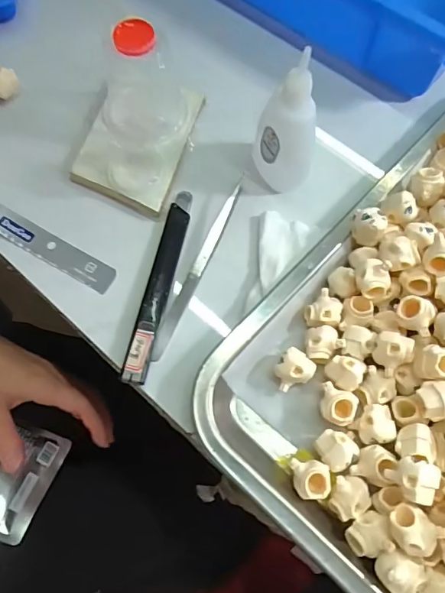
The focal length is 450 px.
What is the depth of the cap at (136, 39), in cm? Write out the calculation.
Edges: (111, 37), (155, 37)
True span across the line of sight ≈ 2.6 cm
Span in the image = 155 − 111 = 44 px
Depth = focal length × true span ÷ span in the image = 450 × 2.6 ÷ 44 = 26.6 cm
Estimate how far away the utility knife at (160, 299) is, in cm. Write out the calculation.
Edges: (186, 192), (130, 384)
True span across the line of sight ≈ 12.5 cm
Span in the image = √((186 − 130)² + (384 − 192)²) = 200 px
Depth = focal length × true span ÷ span in the image = 450 × 12.5 ÷ 200 = 28.1 cm
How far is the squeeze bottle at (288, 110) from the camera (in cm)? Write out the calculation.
Edges: (307, 46), (277, 193)
True span across the line of sight ≈ 9.3 cm
Span in the image = √((307 − 277)² + (193 − 46)²) = 150 px
Depth = focal length × true span ÷ span in the image = 450 × 9.3 ÷ 150 = 27.9 cm
